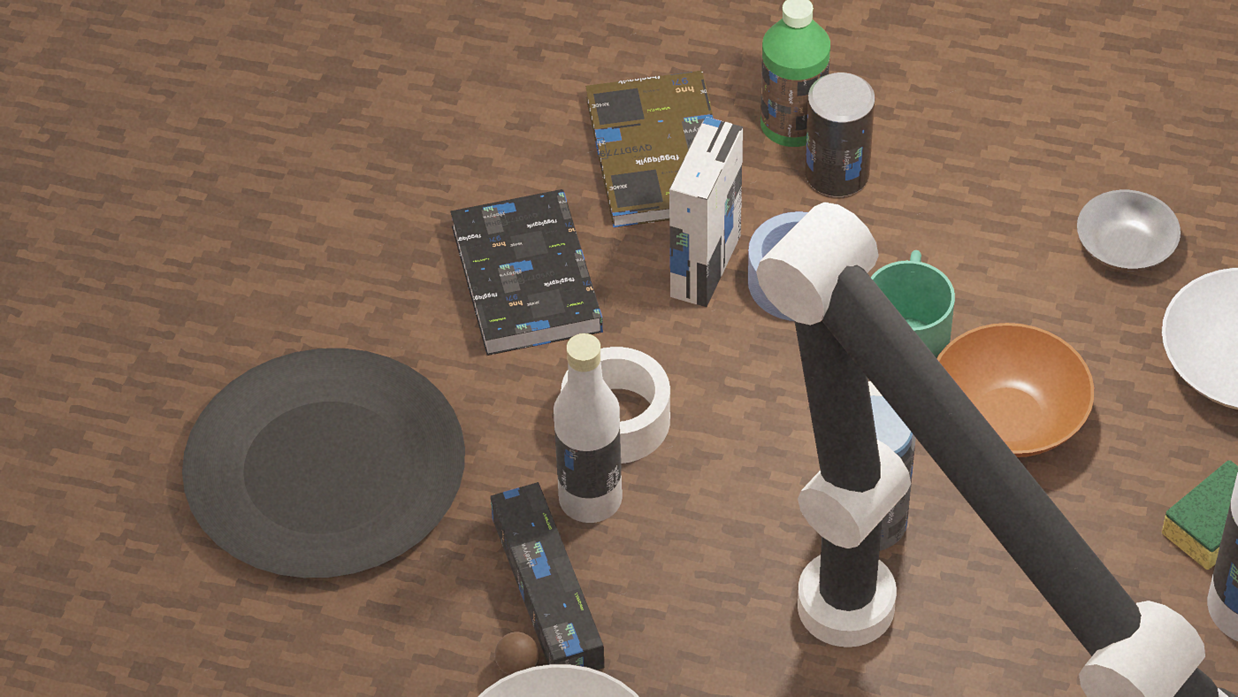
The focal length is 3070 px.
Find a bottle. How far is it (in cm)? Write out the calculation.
Position in the image: (587, 437)
Opposite edges: (555, 429), (619, 426)
Size in pixels = sqrt((619 - 555)^2 + (429 - 426)^2) = 64 px
Physical size: about 5.9 cm
Depth = focal length * physical size / size in pixels = 3070 * 5.9 / 64 = 283.0 cm
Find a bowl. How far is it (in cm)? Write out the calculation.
Position in the image: (1022, 384)
Opposite edges: (983, 326), (1072, 435)
Size in pixels = sqrt((1072 - 983)^2 + (435 - 326)^2) = 141 px
Physical size: about 13.9 cm
Depth = focal length * physical size / size in pixels = 3070 * 13.9 / 141 = 302.6 cm
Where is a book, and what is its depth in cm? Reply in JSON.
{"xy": [645, 140], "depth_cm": 315.7}
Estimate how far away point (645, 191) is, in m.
3.115
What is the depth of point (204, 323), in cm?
304.4
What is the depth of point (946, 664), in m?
2.786
